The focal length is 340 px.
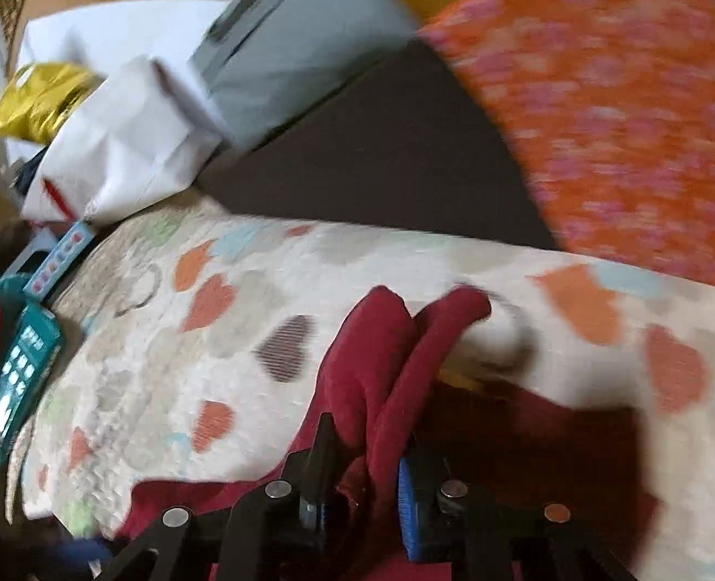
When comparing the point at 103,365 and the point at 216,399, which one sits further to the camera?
the point at 103,365

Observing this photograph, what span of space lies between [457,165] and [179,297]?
1.407 ft

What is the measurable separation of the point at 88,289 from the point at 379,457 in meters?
0.704

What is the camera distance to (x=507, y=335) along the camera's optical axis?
0.923 feet

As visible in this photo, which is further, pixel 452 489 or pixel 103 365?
pixel 103 365

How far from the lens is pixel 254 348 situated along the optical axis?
0.367 metres

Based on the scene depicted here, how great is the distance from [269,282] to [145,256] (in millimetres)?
363

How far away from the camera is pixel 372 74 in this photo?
0.332 meters

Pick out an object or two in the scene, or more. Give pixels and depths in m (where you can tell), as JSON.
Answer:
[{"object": "white paper bag", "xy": [119, 147], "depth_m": 0.507}, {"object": "teal box", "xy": [21, 371]}]

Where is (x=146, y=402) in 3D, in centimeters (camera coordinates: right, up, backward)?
(-27.8, -13.7, -36.3)

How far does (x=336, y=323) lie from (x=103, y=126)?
2.065 ft

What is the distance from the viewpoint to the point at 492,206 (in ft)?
1.224

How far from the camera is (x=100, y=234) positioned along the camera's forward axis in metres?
0.599

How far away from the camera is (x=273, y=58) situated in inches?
15.46

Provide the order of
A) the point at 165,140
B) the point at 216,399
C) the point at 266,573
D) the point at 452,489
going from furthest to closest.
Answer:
the point at 165,140
the point at 216,399
the point at 452,489
the point at 266,573

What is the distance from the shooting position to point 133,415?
1.154 feet

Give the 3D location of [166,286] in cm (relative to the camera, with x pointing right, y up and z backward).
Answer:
(-31.4, 1.6, -49.9)

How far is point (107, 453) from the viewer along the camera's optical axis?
312 millimetres
